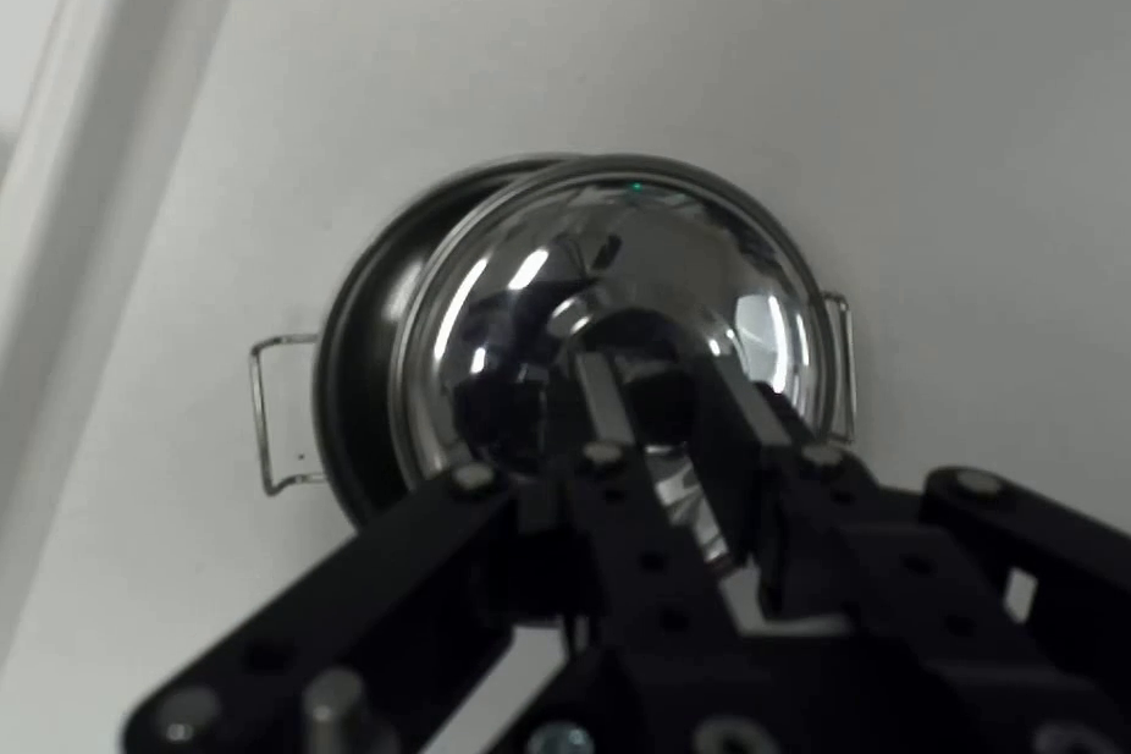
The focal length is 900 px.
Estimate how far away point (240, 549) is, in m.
0.232
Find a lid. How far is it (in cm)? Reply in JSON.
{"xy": [621, 257], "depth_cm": 18.5}
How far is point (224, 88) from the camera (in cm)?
22.1
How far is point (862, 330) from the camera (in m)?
0.227
